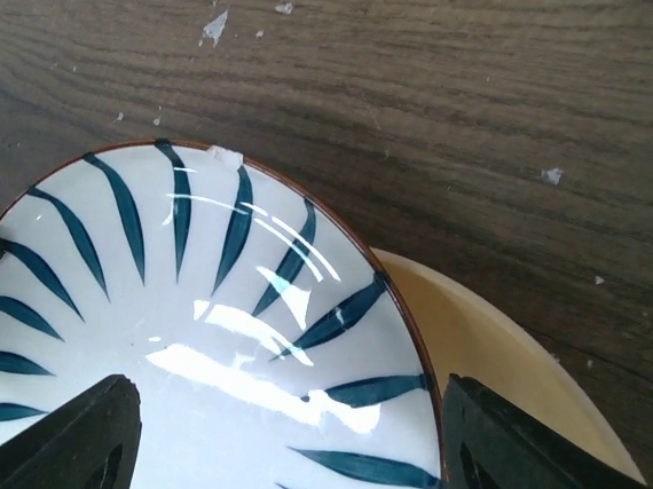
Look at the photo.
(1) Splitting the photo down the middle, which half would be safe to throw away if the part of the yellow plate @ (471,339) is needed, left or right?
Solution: left
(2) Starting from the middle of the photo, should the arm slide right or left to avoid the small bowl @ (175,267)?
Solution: right
